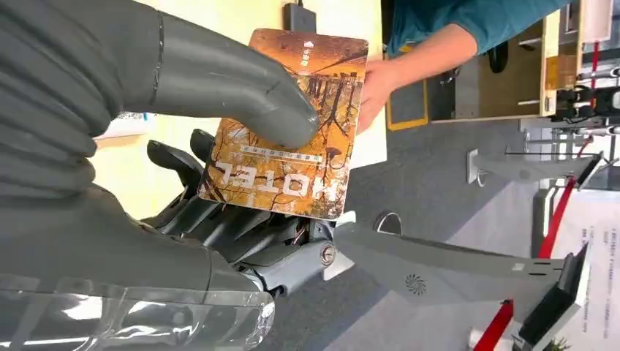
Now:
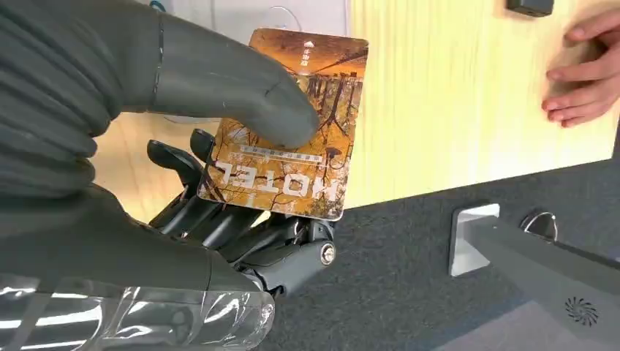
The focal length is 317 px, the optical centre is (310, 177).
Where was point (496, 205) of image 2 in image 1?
[354, 212]
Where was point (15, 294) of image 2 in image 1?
moved
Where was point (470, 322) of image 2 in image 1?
[347, 319]
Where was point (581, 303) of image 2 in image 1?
[414, 278]
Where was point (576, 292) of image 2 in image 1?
[411, 271]
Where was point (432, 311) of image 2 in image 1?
[313, 318]
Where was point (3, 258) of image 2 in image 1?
on the gripper
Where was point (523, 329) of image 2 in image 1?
[391, 315]
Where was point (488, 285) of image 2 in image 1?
[357, 283]
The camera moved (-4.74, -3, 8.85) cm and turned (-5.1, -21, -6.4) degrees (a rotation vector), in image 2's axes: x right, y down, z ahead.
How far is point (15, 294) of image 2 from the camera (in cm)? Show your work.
In image 1: it moved, so can't triangulate
Depth by eye ≈ 6.5 cm
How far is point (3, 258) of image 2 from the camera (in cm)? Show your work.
In image 1: it moves with the camera, so can't triangulate
Depth by eye ≈ 6.5 cm
